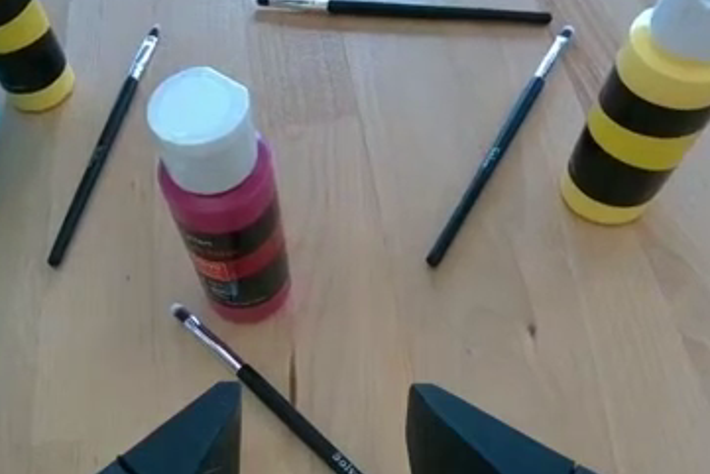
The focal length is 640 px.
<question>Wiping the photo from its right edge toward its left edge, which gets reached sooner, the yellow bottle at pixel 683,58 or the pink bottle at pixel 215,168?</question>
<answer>the yellow bottle</answer>
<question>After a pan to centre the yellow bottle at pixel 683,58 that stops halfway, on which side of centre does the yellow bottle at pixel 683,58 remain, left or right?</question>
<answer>right</answer>
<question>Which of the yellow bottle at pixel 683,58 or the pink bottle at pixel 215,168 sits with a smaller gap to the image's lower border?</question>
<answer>the pink bottle</answer>
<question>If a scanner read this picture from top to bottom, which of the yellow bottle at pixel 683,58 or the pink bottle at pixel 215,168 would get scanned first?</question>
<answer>the yellow bottle</answer>
